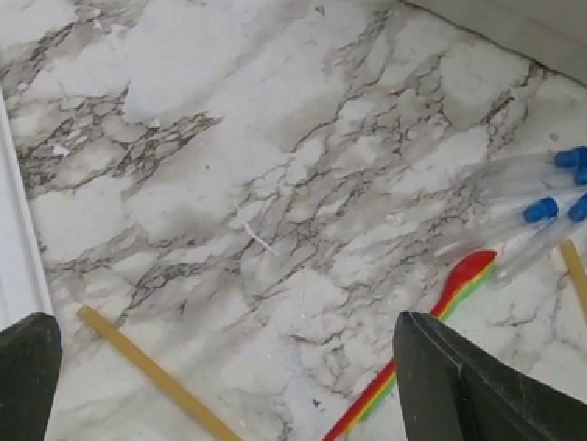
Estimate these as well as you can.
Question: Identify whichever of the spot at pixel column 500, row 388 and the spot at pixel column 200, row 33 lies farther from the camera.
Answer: the spot at pixel column 200, row 33

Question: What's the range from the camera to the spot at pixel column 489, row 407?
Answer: 93 mm

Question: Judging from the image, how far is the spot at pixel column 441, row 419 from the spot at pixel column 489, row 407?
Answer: 23 mm

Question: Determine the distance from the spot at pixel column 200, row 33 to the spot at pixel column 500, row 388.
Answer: 355 mm

